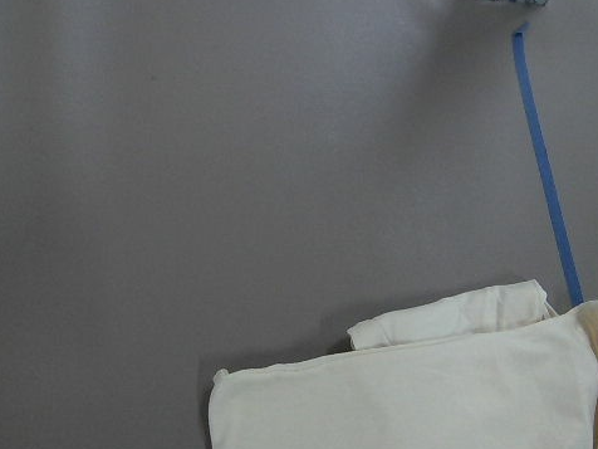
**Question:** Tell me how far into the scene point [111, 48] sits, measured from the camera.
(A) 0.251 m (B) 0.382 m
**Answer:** (B) 0.382 m

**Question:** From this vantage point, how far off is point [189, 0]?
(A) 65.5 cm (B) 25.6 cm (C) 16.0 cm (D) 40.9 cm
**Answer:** (D) 40.9 cm

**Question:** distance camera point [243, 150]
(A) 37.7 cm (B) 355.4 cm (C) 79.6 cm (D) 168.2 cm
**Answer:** (A) 37.7 cm

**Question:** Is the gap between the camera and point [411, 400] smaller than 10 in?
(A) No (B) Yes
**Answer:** (A) No

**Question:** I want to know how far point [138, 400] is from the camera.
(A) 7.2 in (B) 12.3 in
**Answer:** (B) 12.3 in

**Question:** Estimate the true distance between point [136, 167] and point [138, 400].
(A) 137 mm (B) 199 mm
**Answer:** (A) 137 mm

